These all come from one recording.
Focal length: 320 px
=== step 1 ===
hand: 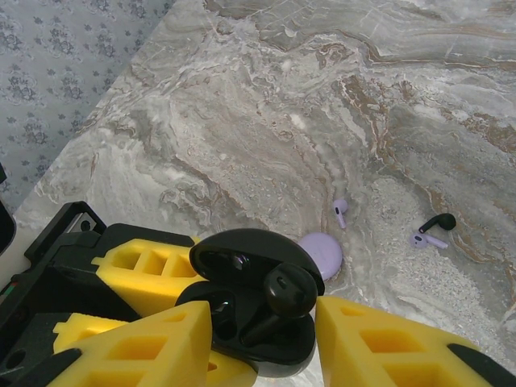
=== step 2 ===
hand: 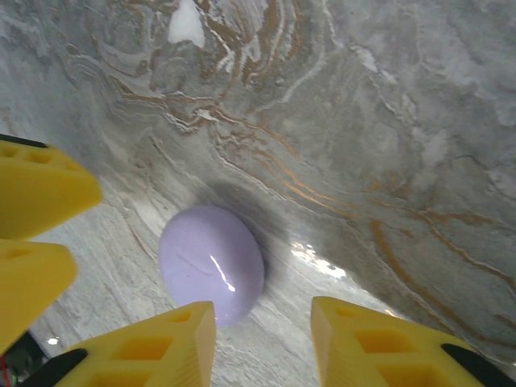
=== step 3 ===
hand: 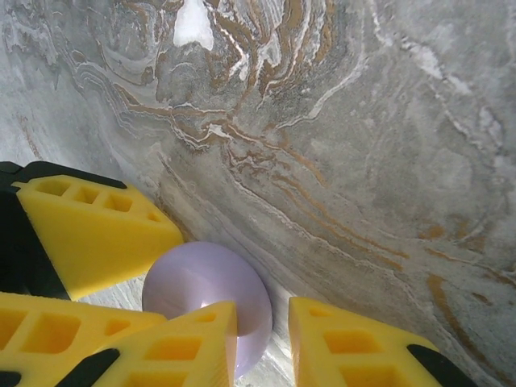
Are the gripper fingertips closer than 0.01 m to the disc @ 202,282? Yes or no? No
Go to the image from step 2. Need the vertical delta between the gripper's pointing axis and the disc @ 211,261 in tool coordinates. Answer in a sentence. Go 0.002 m up.
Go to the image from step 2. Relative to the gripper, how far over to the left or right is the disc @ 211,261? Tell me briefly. 0.018 m to the left, approximately.
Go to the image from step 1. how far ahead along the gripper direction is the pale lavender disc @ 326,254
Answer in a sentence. It's 0.187 m.
